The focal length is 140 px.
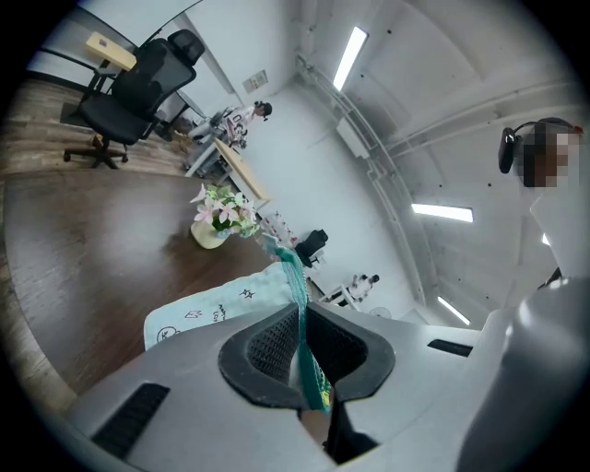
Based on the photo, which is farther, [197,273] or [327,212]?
[327,212]

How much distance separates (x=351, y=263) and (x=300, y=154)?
3198mm

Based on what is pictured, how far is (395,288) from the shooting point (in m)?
4.037

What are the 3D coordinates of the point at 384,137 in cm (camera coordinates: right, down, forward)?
(191.5, -218.8, 247.4)

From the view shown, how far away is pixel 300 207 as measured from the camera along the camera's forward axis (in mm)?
3456

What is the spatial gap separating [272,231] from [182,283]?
10.047ft

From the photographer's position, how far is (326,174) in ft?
10.788

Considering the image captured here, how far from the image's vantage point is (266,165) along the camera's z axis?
3.198 meters

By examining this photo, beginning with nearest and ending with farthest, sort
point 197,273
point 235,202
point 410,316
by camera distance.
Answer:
1. point 197,273
2. point 235,202
3. point 410,316

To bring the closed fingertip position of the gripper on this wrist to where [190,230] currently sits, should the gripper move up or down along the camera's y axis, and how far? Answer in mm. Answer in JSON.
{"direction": "up", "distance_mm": 69}

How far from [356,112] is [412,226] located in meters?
3.298

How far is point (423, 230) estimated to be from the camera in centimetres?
261.3

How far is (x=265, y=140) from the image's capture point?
3.039 metres

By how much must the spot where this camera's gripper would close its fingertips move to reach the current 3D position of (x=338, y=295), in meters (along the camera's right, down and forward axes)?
(1.031, 1.547, 3.348)

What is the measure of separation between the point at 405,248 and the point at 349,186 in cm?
241.1

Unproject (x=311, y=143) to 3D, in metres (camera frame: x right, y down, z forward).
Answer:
(0.289, -2.281, 3.101)

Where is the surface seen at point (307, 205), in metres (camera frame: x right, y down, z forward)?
(0.200, -0.752, 3.443)

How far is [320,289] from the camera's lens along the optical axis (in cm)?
394.5

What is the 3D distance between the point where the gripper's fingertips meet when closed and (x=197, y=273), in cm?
34.3

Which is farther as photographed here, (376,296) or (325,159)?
(376,296)

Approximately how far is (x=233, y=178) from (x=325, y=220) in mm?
2619

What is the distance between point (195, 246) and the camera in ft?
1.175

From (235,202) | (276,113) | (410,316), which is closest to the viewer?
(235,202)

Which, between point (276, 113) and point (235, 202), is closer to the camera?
point (235, 202)

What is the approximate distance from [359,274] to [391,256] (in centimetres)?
115.1

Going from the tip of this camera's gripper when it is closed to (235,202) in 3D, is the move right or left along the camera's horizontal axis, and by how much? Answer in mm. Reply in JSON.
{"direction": "left", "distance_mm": 194}

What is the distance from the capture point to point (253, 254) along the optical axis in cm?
63.6
